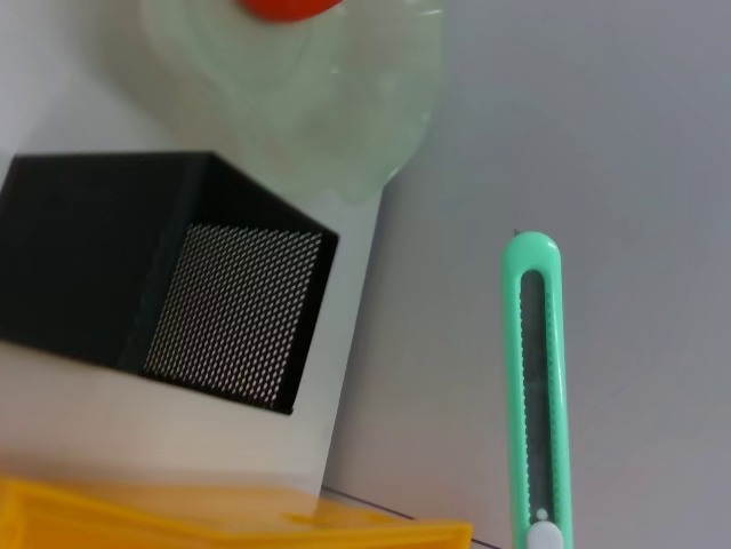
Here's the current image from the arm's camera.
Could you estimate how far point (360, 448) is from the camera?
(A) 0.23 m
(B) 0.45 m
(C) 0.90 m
(B)
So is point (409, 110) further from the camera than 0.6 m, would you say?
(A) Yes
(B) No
(B)
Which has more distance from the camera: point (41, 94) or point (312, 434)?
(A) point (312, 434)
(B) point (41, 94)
(A)
